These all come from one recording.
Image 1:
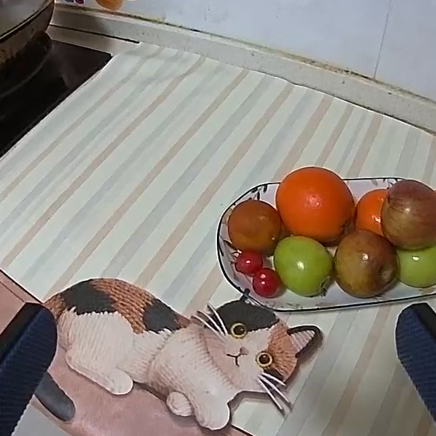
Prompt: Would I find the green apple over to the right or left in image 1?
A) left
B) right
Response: B

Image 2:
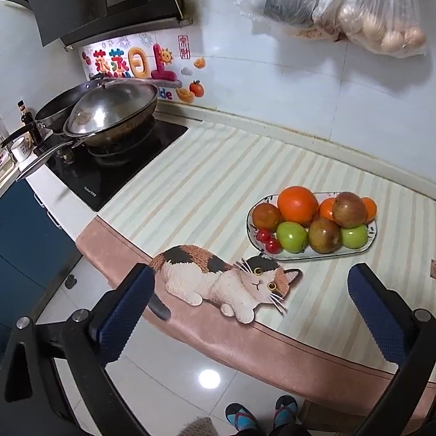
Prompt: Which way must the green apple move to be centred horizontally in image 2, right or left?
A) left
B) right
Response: A

